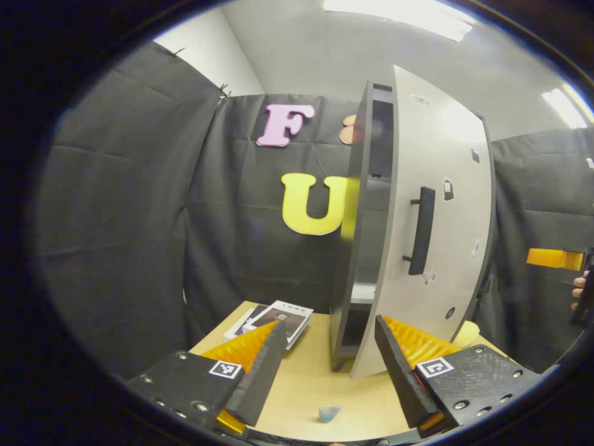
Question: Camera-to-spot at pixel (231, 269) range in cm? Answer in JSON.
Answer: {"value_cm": 100.1}

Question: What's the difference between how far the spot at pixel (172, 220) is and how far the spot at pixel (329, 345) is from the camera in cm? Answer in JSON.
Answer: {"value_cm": 24.2}

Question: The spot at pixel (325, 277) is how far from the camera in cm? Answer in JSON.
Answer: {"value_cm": 93.7}

